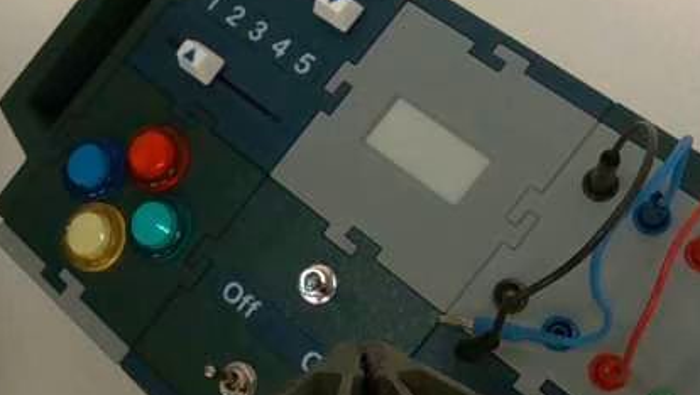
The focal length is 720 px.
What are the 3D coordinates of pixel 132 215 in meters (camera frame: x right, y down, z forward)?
(-0.098, 0.008, 0.319)

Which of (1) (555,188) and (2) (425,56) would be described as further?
(2) (425,56)

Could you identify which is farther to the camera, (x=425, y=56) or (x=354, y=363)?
(x=425, y=56)

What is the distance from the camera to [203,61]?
334 mm

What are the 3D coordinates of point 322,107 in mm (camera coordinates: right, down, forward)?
(-13, -39, 322)

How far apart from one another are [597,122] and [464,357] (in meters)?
0.11

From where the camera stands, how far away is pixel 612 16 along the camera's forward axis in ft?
1.28

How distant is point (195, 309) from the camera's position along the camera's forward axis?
311 millimetres

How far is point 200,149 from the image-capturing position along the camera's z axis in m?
0.33

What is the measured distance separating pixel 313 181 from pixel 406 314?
71mm

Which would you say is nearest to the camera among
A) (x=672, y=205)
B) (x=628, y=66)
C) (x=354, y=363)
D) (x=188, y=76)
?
(x=354, y=363)

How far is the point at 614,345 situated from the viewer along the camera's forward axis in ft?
0.88

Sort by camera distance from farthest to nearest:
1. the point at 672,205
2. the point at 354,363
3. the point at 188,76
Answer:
the point at 188,76 > the point at 672,205 > the point at 354,363

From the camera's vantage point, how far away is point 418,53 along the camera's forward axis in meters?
0.32

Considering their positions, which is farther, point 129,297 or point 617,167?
point 129,297

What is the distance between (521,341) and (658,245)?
0.06m

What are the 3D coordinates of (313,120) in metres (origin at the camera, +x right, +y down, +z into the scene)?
(-0.016, -0.033, 0.321)

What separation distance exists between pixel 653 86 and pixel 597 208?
4.95 inches

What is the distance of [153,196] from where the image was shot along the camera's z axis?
329 millimetres

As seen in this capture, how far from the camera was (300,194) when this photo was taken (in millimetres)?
314

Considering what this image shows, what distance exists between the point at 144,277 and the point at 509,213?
162 mm

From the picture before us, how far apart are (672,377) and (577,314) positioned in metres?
0.04

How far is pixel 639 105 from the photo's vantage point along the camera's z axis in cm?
37.6
